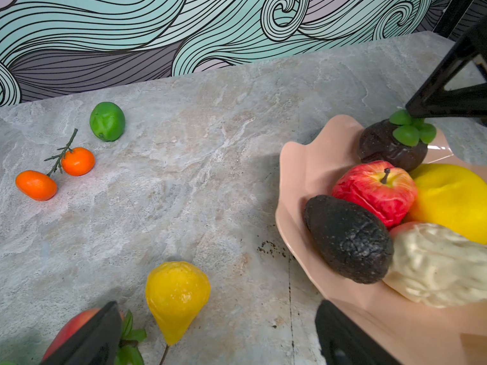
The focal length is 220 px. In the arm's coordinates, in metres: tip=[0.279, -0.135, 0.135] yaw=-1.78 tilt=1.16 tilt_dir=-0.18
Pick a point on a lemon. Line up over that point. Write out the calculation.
Lemon: pixel (457, 201)
Spot straight below the gripper: (222, 344)
Gap right in the image ≈ 0.214 m
Gap up in the image ≈ 0.090 m
Image right, in the arm's axes = (cos(yaw), sin(yaw)) = (cos(-1.78), sin(-1.78)) = (-0.208, -0.978)
Image up, in the arm's axes = (-sin(yaw), cos(yaw)) = (0.978, -0.208)
Move = gap right * image right + gap up * image up = 0.214 * (-0.208, -0.978) + 0.090 * (0.978, -0.208) = (0.044, -0.228) m
Target = tip + move = (0.279, -0.135) + (0.044, -0.228) = (0.323, -0.363) m
Length of the move = sqrt(0.044^2 + (-0.228)^2) = 0.232 m
Lined up before moving (within 0.02 m)? 0.232 >= 0.02, so no
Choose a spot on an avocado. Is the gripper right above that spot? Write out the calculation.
Avocado: pixel (347, 238)
Spot straight below the gripper: (222, 344)
Gap right in the image ≈ 0.103 m
Gap up in the image ≈ 0.058 m
Image right, in the arm's axes = (cos(yaw), sin(yaw)) = (cos(-1.78), sin(-1.78)) = (-0.208, -0.978)
Image up, in the arm's axes = (-sin(yaw), cos(yaw)) = (0.978, -0.208)
Move = gap right * image right + gap up * image up = 0.103 * (-0.208, -0.978) + 0.058 * (0.978, -0.208) = (0.035, -0.113) m
Target = tip + move = (0.279, -0.135) + (0.035, -0.113) = (0.314, -0.248) m
Length of the move = sqrt(0.035^2 + (-0.113)^2) = 0.118 m
Lined up (within 0.02 m)? 0.118 >= 0.02, so no
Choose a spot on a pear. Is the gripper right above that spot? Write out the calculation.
Pear: pixel (178, 294)
Spot straight below the gripper: (222, 344)
Gap right in the image ≈ -0.034 m
Gap up in the image ≈ 0.026 m
Image right, in the arm's axes = (cos(yaw), sin(yaw)) = (cos(-1.78), sin(-1.78)) = (-0.208, -0.978)
Image up, in the arm's axes = (-sin(yaw), cos(yaw)) = (0.978, -0.208)
Move = gap right * image right + gap up * image up = -0.034 * (-0.208, -0.978) + 0.026 * (0.978, -0.208) = (0.033, 0.028) m
Target = tip + move = (0.279, -0.135) + (0.033, 0.028) = (0.312, -0.107) m
Length of the move = sqrt(0.033^2 + 0.028^2) = 0.043 m
Lined up (within 0.02 m)? 0.043 >= 0.02, so no
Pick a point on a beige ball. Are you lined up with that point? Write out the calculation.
Beige ball: pixel (442, 267)
Spot straight below the gripper: (222, 344)
Gap right in the image ≈ 0.162 m
Gap up in the image ≈ 0.034 m
Image right, in the arm's axes = (cos(yaw), sin(yaw)) = (cos(-1.78), sin(-1.78)) = (-0.208, -0.978)
Image up, in the arm's axes = (-sin(yaw), cos(yaw)) = (0.978, -0.208)
Move = gap right * image right + gap up * image up = 0.162 * (-0.208, -0.978) + 0.034 * (0.978, -0.208) = (0.000, -0.166) m
Target = tip + move = (0.279, -0.135) + (0.000, -0.166) = (0.279, -0.301) m
Length of the move = sqrt(0.000^2 + (-0.166)^2) = 0.166 m
Lined up (within 0.02 m)? 0.166 >= 0.02, so no
